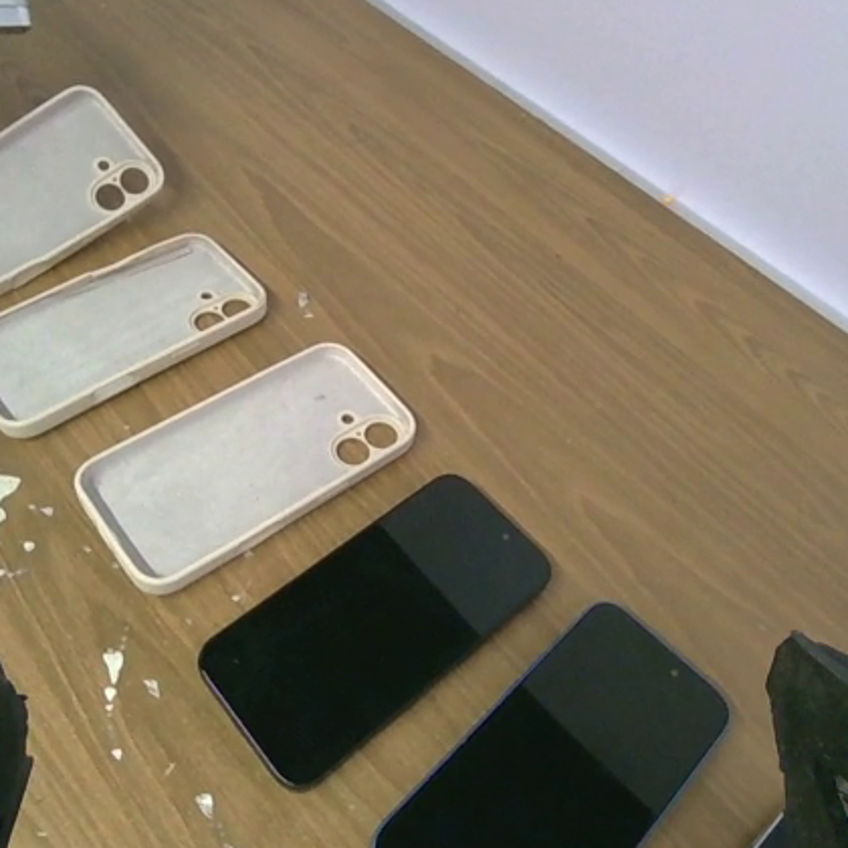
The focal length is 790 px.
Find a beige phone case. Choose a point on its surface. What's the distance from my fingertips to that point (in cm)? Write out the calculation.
Where the fingertips would meet: pixel (398, 694), depth ~ 9.6 cm
Beige phone case: pixel (192, 491), depth ~ 35.9 cm
Forward = object depth - fingertip depth = 35.9 - 9.6 = 26.3 cm
Right of the fingertips ~ -9.2 cm
Down from the fingertips ~ -0.2 cm
Distance = sqrt(forward**2 + right**2 + down**2) = sqrt(26.3**2 + (-9.2)**2 + (-0.2)**2) = 27.9 cm
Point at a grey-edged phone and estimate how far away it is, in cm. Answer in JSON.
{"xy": [534, 814], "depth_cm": 28.9}
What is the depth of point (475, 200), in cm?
51.5
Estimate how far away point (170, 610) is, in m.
0.33
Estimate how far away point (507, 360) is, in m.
0.43
